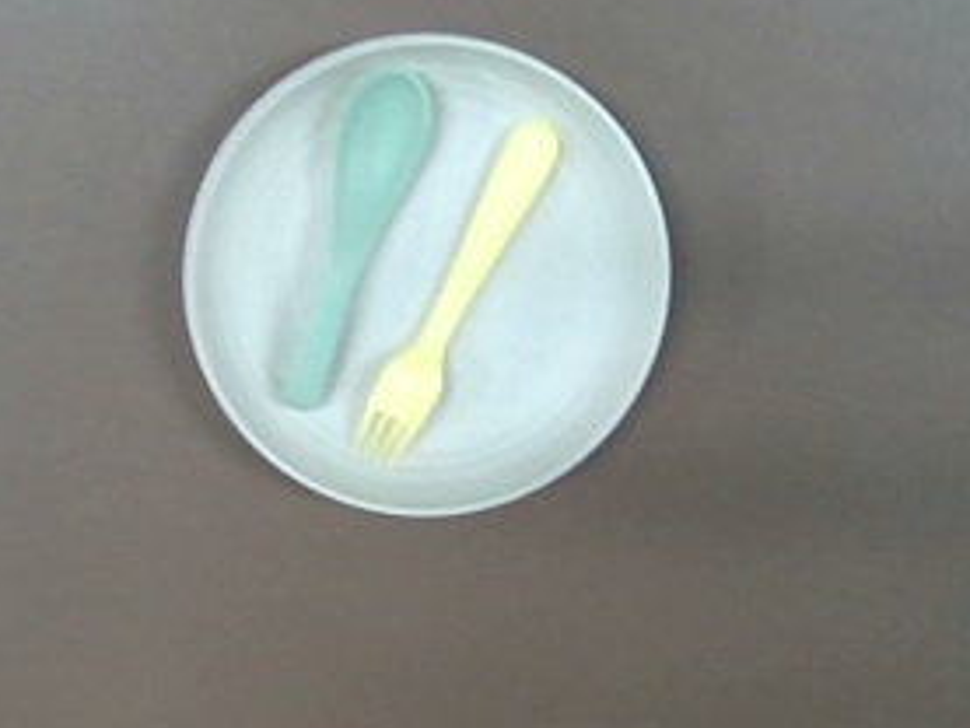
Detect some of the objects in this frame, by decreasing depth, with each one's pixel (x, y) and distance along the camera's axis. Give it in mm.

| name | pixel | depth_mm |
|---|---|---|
| white round plate | [565, 337] | 587 |
| yellow fork | [407, 390] | 583 |
| teal spoon | [386, 131] | 559 |

